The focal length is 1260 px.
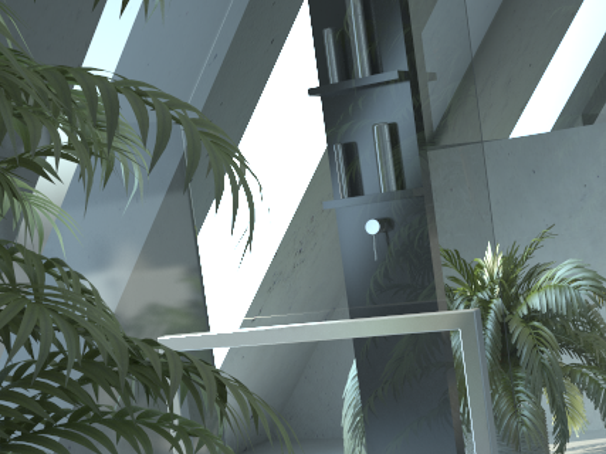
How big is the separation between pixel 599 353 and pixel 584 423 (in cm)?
18

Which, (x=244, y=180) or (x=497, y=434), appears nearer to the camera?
(x=244, y=180)

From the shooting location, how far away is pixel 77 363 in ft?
4.17

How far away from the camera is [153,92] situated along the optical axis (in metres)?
1.27

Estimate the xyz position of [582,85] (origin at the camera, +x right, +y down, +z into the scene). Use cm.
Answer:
(66, -33, 314)

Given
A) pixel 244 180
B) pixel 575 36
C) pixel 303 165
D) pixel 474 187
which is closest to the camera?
pixel 244 180

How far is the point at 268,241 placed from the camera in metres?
2.41

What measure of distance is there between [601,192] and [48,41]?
1380 mm

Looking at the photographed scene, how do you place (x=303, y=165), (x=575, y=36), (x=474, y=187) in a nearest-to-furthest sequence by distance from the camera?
(x=474, y=187), (x=303, y=165), (x=575, y=36)

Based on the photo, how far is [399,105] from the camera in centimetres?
228

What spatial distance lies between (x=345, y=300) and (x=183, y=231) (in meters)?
0.37

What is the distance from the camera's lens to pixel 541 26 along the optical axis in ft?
10.4

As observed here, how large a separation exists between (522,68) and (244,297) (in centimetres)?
112

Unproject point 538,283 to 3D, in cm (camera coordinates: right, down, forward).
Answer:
(58, 14, 323)

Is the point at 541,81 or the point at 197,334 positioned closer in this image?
the point at 197,334

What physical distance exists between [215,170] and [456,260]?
1.10m

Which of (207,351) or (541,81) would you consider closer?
(207,351)

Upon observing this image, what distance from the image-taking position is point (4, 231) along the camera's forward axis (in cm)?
271

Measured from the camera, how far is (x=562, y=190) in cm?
318

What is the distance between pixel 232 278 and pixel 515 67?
1.11 m

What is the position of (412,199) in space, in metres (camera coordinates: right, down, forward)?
(0.19, -0.05, 2.28)

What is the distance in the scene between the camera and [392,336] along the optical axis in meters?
2.31

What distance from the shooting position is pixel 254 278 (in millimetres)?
2434
